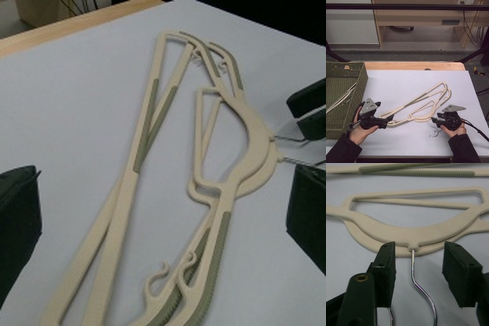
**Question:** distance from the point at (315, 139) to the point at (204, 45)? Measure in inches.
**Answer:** roughly 8.7 inches

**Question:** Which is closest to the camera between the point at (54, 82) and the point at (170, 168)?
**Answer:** Pretty sure it's the point at (170, 168).

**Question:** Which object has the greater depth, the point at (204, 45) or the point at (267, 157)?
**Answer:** The point at (204, 45), I'd say.

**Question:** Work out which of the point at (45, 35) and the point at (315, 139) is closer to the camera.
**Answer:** Going with the point at (315, 139).

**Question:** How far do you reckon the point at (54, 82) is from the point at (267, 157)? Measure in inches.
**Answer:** Around 9.7 inches.

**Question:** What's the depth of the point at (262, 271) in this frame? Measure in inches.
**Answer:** Its depth is about 8.2 inches.

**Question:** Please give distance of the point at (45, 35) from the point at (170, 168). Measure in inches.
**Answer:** Straight line: 13.7 inches.

